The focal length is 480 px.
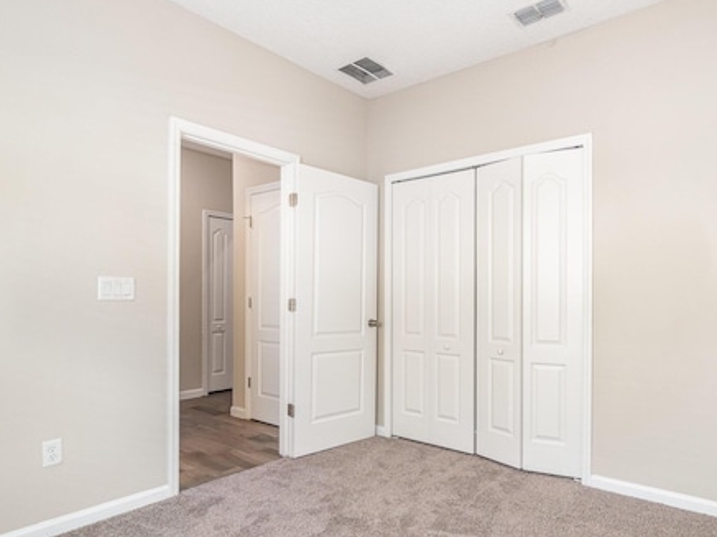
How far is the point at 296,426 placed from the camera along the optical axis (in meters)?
3.55

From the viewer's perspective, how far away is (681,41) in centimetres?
261

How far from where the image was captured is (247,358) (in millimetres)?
4843

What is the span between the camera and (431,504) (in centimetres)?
267

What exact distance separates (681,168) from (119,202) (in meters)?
3.21

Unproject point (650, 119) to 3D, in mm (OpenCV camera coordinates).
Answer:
(1777, -909, 2712)

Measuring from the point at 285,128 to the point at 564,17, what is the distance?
6.84ft

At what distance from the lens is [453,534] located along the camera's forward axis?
7.65 ft

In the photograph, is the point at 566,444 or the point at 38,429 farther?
the point at 566,444

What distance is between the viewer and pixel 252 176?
16.1 feet

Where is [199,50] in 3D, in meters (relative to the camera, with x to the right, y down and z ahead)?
(-0.99, -1.40, 3.19)

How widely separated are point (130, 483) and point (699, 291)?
339 centimetres

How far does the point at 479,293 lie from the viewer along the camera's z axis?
3.51 meters

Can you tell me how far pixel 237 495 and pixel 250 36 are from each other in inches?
118

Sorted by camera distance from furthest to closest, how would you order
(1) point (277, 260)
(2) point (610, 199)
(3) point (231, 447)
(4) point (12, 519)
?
1. (1) point (277, 260)
2. (3) point (231, 447)
3. (2) point (610, 199)
4. (4) point (12, 519)

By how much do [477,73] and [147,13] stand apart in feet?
7.37

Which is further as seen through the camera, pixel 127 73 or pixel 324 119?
pixel 324 119

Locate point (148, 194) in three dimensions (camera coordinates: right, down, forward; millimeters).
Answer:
(-1198, -429, 2926)

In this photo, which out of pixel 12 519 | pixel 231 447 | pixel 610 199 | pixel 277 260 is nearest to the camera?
pixel 12 519

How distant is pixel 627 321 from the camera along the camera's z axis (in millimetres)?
2759

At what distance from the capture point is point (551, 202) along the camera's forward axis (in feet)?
10.2

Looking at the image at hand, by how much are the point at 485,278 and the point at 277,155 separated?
5.91ft

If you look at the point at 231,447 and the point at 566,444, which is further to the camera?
the point at 231,447
